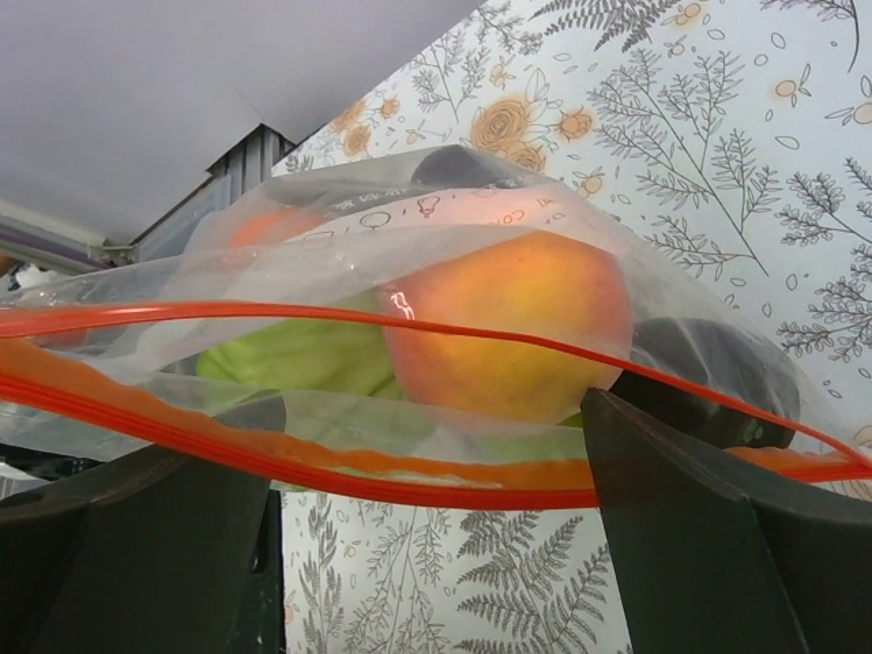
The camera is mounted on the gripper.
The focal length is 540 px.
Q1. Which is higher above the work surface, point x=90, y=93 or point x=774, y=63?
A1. Point x=90, y=93

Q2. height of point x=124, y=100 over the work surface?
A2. Roughly 0.110 metres

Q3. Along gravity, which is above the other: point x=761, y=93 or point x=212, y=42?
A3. Point x=212, y=42

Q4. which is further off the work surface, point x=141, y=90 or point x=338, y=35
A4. Point x=141, y=90

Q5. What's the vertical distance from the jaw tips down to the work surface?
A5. Roughly 0.139 metres

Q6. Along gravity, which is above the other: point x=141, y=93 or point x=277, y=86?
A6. Point x=141, y=93

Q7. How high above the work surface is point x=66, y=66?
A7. Roughly 0.158 metres

